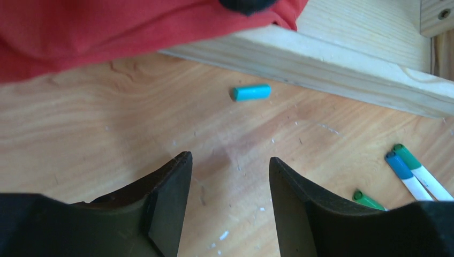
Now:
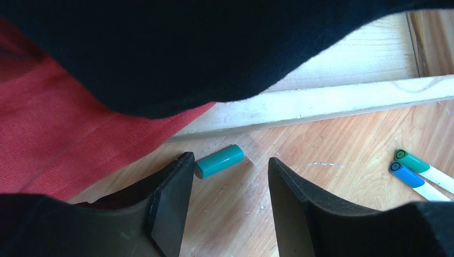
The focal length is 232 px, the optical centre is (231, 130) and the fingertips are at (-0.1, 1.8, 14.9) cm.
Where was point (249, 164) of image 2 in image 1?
[271, 105]
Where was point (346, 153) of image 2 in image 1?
[351, 129]
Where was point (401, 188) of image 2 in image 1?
[391, 176]
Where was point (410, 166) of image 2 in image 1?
[404, 158]
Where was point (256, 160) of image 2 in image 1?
[277, 105]
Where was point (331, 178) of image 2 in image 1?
[333, 143]
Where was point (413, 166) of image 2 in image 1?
[406, 159]
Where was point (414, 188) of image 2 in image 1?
[402, 180]
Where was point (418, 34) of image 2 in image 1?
[437, 56]
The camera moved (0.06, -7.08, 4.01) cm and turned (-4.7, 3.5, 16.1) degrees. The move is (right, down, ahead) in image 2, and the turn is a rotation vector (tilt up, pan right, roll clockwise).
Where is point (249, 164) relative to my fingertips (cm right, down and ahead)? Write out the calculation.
In image 1: (271, 105)
Lens distortion: small
With the camera's turn undone = (271, 105) rotated by (4.7, -3.5, -16.1) degrees = (246, 78)
Disparity in y = 78 - 164 = -86 px
Pixels from centre = 78 - 130 = -52 px
Depth = (focal length * move down - pixels from centre * move ahead) / disparity = (232 * (-7.08) - (-52) * 4.01) / (-86) = (-1642.56 - (-208.52)) / (-86) = -1434.04 / (-86) = 16.7 cm
Right of the camera = (x - centre x) * depth / focal length = (249 - 231) * 16.7 / 232 = 1.3 cm
Down from the camera = (y - centre y) * depth / focal length = (164 - 130) * 16.7 / 232 = 2.4 cm
Offset = (right, down, depth) - fingertips = (1.3, 2.4, 16.7) - (-0.1, 1.8, 14.9) = (1.4, 0.6, 1.8) cm
Would the fingertips close on that exact spot? maybe
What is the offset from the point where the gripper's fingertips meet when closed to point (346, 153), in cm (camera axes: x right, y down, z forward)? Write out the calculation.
In image 1: (351, 129)
Lens distortion: small
With the camera's turn undone = (351, 129) rotated by (4.7, -3.5, -16.1) degrees = (327, 80)
Disparity in y = 80 - 153 = -73 px
Pixels from centre = 80 - 130 = -50 px
Depth = (focal length * move down - pixels from centre * move ahead) / disparity = (232 * (-7.08) - (-50) * 4.01) / (-73) = (-1642.56 - (-200.5)) / (-73) = -1442.06 / (-73) = 19.8 cm
Right of the camera = (x - centre x) * depth / focal length = (346 - 231) * 19.8 / 232 = 9.8 cm
Down from the camera = (y - centre y) * depth / focal length = (153 - 130) * 19.8 / 232 = 2.0 cm
Offset = (right, down, depth) - fingertips = (9.8, 2.0, 19.8) - (-0.1, 1.8, 14.9) = (9.9, 0.2, 4.9) cm
Would the fingertips close on that exact spot? no
